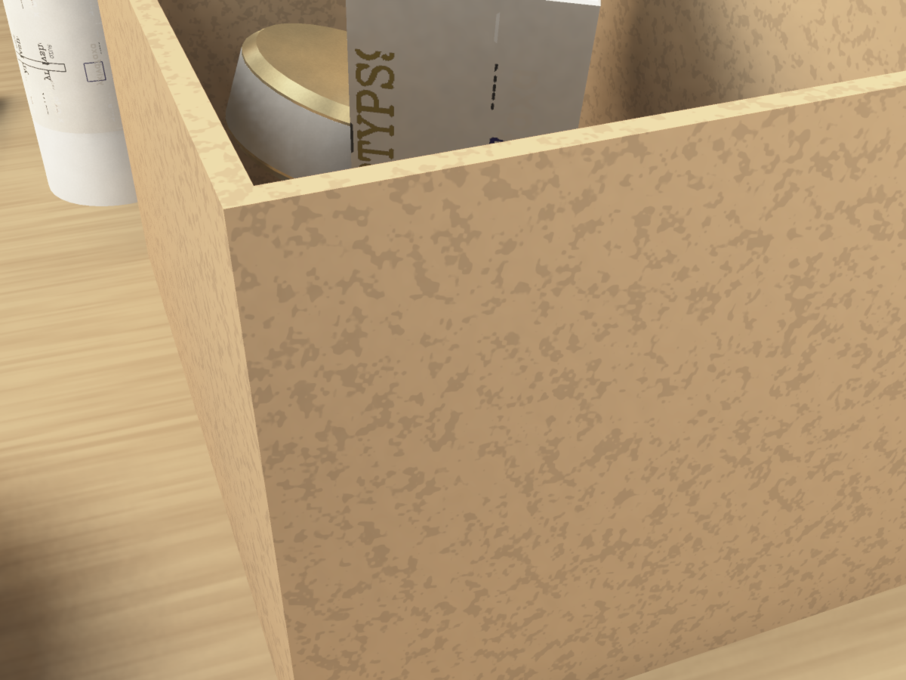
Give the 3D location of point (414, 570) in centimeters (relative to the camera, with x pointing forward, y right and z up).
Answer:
(26.0, -0.9, -5.4)

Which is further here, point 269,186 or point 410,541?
point 410,541

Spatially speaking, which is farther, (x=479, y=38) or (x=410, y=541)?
(x=479, y=38)

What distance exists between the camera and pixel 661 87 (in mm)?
422

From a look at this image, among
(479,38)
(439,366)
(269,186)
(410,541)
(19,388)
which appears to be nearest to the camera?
(269,186)

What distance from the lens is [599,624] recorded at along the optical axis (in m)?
0.297

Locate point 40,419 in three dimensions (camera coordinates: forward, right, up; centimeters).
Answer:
(41.9, -15.7, -3.0)

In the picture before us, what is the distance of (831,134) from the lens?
234 millimetres

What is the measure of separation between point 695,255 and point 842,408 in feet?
0.250

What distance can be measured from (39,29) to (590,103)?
25.8cm

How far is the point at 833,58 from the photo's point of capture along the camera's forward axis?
32.5cm

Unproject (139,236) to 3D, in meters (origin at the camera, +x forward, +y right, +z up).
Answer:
(0.536, -0.153, 0.050)

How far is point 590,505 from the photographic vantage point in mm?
270

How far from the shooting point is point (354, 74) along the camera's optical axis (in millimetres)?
314

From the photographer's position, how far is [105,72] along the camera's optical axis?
526mm

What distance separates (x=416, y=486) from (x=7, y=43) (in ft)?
2.136

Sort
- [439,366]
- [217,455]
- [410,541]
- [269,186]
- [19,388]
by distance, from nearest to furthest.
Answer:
[269,186]
[439,366]
[410,541]
[217,455]
[19,388]

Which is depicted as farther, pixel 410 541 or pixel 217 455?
pixel 217 455

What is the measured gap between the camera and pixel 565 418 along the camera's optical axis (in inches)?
9.88

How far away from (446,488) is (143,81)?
0.147 meters

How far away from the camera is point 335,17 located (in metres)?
0.485

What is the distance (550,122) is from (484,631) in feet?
0.475

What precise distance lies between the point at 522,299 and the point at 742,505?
10.4cm
